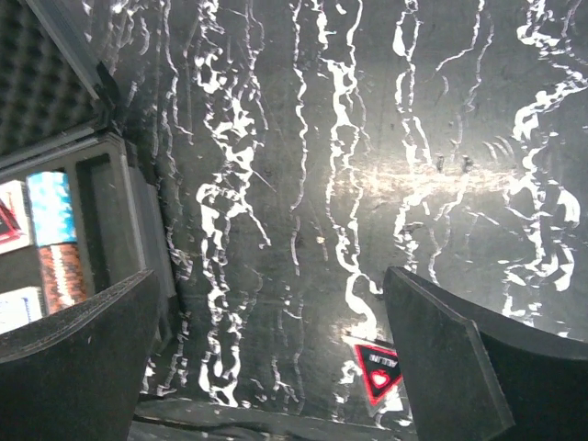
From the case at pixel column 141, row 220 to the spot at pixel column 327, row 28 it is 9.8 in.
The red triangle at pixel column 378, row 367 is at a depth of 13.5 in.
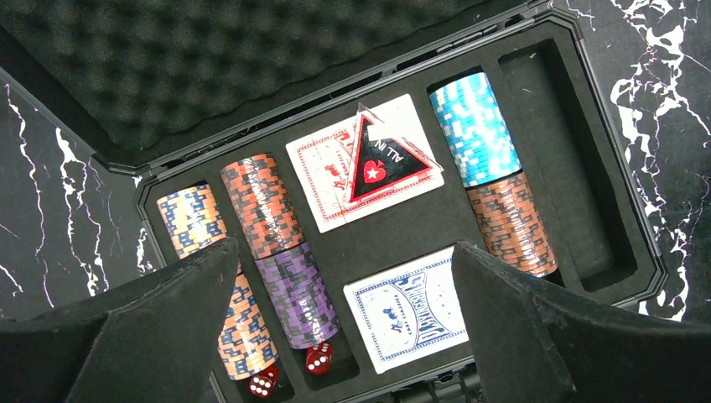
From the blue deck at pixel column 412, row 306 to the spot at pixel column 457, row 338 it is 1.5 in.
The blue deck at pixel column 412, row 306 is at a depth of 9.8 in.
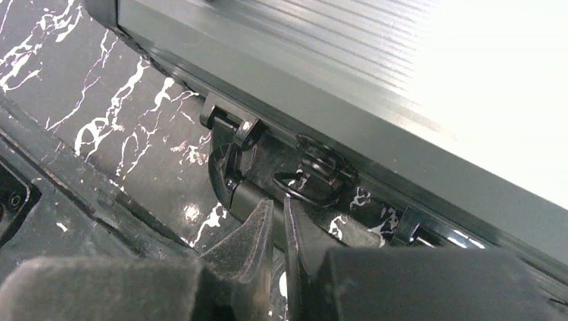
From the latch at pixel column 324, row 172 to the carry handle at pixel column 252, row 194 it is 2.4 in.
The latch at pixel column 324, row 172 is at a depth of 5.9 in.
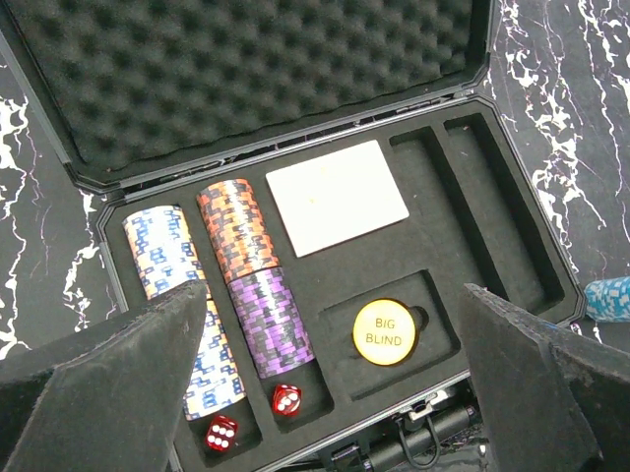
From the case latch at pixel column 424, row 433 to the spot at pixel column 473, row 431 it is 2.0 in.
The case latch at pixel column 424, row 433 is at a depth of 12.7 in.
